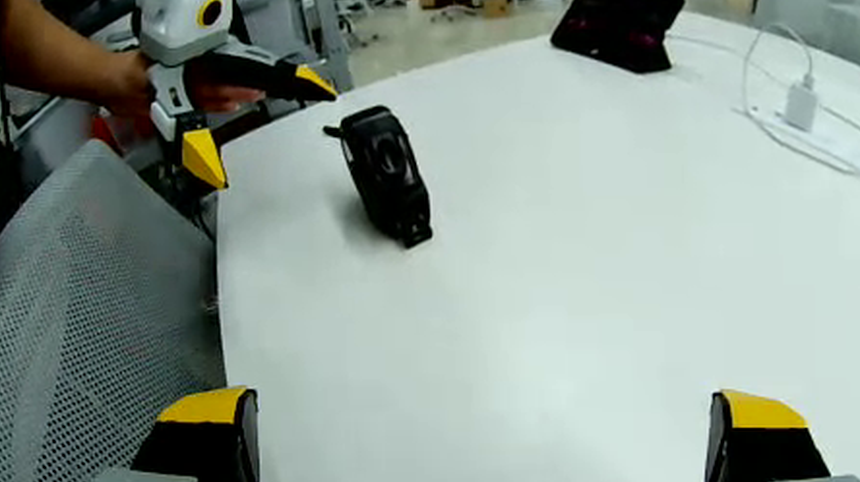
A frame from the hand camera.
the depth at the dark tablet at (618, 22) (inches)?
About 23.4 in
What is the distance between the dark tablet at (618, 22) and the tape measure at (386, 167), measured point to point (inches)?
About 19.4 in
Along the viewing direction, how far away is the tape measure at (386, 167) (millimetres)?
About 286 mm
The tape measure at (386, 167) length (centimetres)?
About 10.7 cm
